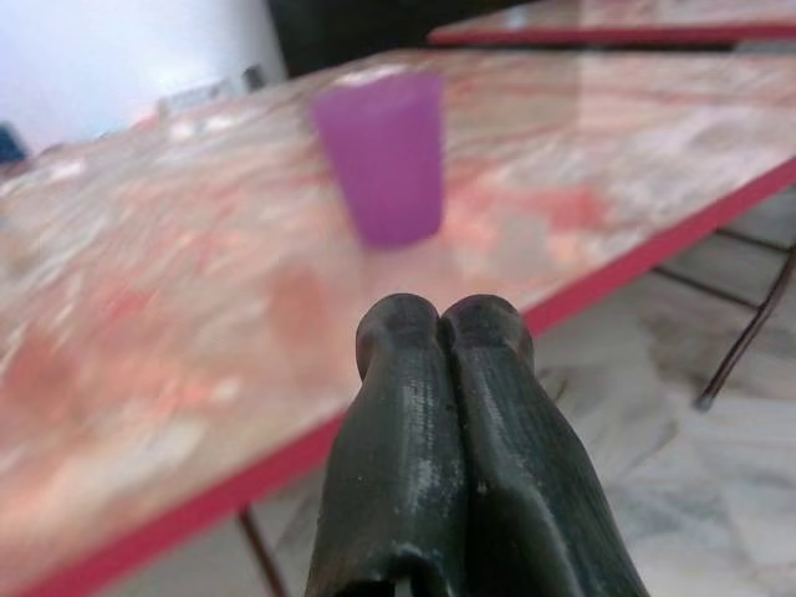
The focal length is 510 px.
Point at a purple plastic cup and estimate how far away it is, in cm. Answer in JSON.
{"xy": [379, 127], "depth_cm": 24.3}
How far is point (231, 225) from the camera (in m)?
0.370
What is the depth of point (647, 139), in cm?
35.9
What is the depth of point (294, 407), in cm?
19.5
